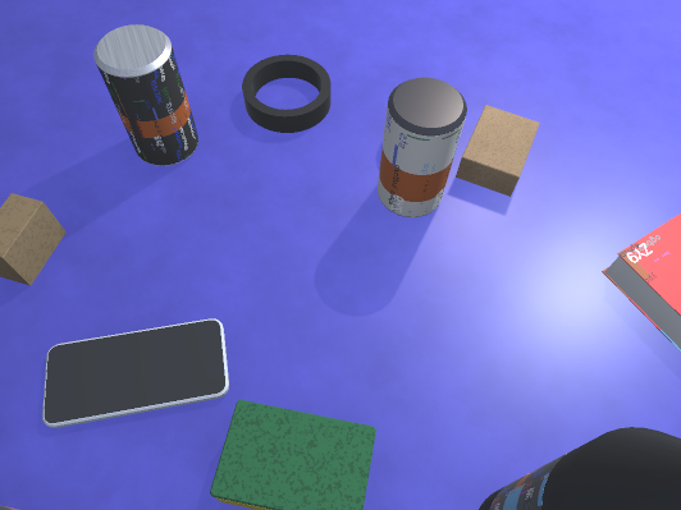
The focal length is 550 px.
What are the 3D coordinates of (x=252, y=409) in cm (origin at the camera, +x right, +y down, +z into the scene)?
(-6.5, 11.6, 40.4)

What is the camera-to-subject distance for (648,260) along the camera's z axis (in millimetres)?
481

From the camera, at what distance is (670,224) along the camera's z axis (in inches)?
19.77

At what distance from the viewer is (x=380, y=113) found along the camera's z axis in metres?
0.615

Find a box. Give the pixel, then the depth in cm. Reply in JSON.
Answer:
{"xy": [497, 150], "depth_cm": 54.7}

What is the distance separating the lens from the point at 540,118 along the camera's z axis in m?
0.616

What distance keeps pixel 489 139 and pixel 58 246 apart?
1.416 ft

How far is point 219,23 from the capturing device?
2.261 ft

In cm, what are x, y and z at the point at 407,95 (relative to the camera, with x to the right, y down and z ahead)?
(5.6, -13.2, 45.7)

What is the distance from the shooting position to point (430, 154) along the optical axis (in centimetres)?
45.8

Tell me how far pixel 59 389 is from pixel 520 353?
384 millimetres

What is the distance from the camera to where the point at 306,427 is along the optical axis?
15.66 inches

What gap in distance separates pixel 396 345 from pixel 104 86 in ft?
1.457

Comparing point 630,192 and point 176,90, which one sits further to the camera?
point 630,192

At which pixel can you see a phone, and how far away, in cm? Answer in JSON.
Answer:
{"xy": [135, 372], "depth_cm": 44.6}

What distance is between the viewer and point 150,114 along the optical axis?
50.5 cm

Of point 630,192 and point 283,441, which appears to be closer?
point 283,441

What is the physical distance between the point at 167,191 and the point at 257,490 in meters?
0.312
